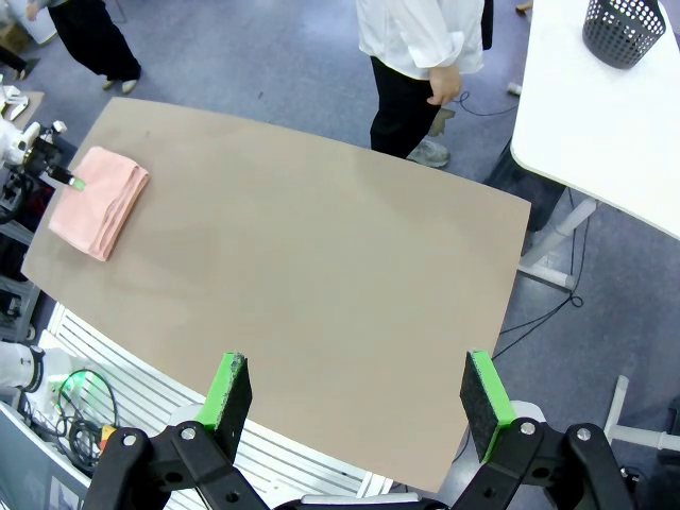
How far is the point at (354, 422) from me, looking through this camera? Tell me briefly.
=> The point at (354, 422) sits about 64.8 cm away.
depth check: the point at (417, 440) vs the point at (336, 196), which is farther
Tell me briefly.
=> The point at (336, 196) is the farther one.
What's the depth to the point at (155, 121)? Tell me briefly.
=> Close to 90.3 cm.
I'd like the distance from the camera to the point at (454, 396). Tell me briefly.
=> The camera is 64.2 cm from the point at (454, 396).
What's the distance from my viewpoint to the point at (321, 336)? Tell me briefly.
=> Estimated at 70.0 cm.
